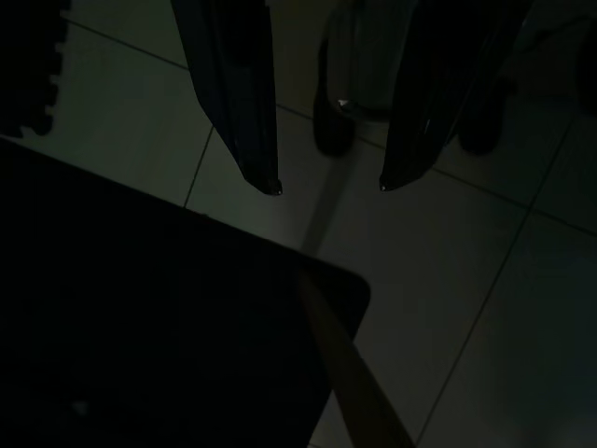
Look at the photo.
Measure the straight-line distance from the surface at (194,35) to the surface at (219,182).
62.3 cm.

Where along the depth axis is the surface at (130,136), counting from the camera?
66.5 cm.

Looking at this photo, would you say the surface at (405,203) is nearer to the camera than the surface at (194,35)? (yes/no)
No.

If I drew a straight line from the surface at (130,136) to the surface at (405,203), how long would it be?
51.2 cm.

